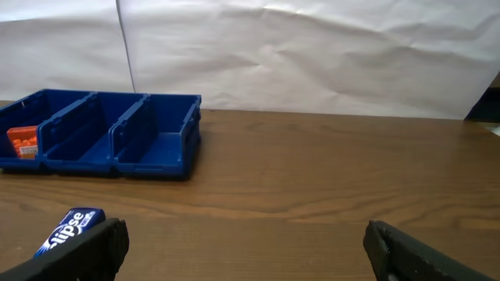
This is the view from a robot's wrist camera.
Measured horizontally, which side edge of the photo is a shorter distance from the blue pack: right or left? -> left
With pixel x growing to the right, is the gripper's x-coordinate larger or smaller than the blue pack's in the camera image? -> larger
